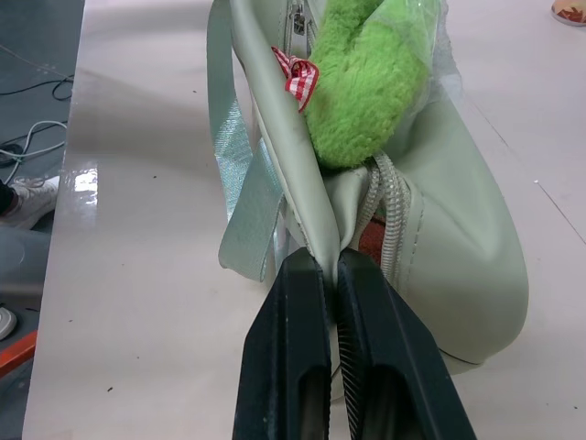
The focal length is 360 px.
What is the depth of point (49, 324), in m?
0.216
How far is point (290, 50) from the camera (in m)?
0.125
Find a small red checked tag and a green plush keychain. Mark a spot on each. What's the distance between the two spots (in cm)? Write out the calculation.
Small red checked tag: pixel (298, 74), depth ~ 10.0 cm
Green plush keychain: pixel (353, 87), depth ~ 9.6 cm
Gap across the image ~ 1.6 cm
Depth gap = 10.0 - 9.6 = 0.4 cm
Total distance = sqrt(gap across the image**2 + depth gap**2) = sqrt(1.6**2 + 0.4**2) = 1.6 cm
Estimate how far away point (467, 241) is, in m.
0.104
